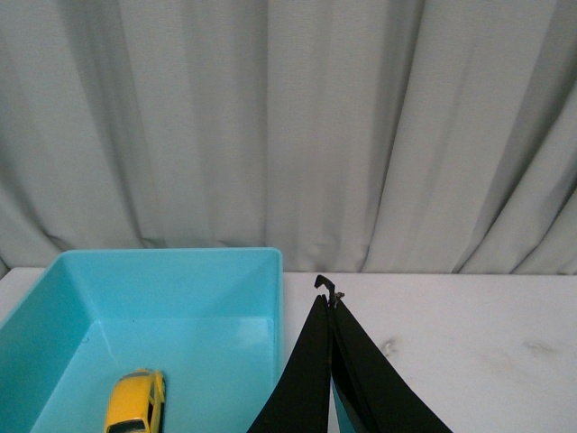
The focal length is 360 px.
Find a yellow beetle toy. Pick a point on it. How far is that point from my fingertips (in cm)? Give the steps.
Where the fingertips would meet: pixel (319, 297), depth ~ 10.2 cm
Yellow beetle toy: pixel (134, 402), depth ~ 30.5 cm
Ahead = object depth - fingertip depth = 30.5 - 10.2 = 20.3 cm
Right of the fingertips ~ -14.0 cm
Down from the fingertips ~ 13.4 cm
Distance = sqrt(ahead**2 + right**2 + down**2) = sqrt(20.3**2 + (-14.0)**2 + 13.4**2) = 28.1 cm
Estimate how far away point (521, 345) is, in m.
0.422
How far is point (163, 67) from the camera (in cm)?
32.4
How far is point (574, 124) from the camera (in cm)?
36.6
